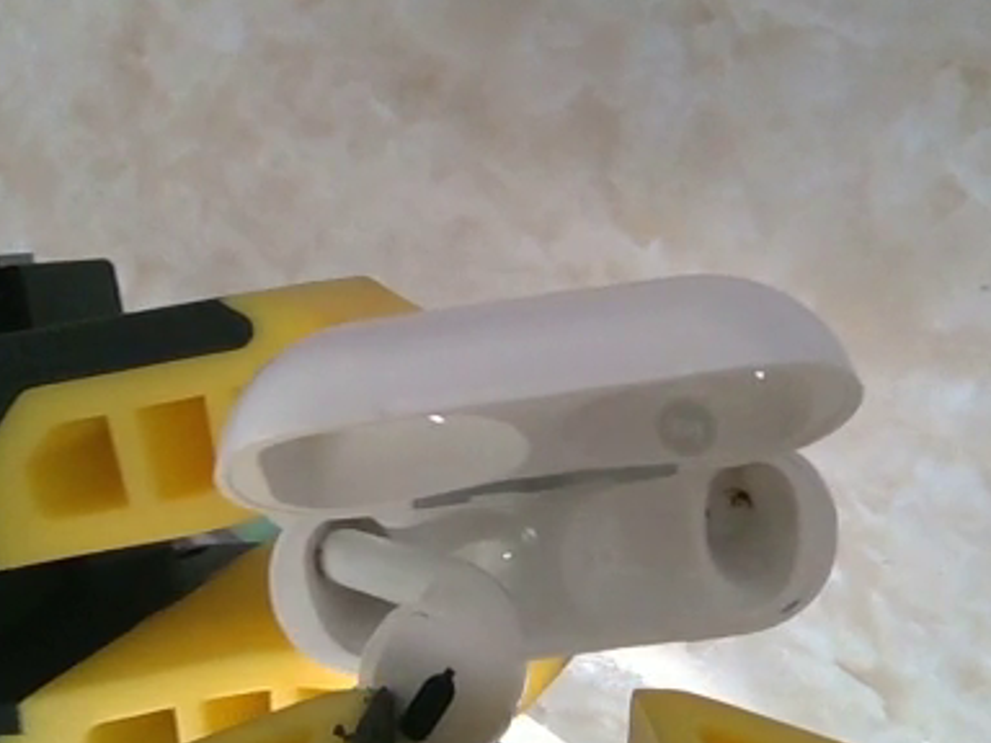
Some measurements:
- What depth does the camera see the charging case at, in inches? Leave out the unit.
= 3.9
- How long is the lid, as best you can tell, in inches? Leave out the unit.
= 2.2
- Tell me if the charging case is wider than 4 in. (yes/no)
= No
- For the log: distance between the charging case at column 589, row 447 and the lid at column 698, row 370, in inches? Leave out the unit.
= 0.6
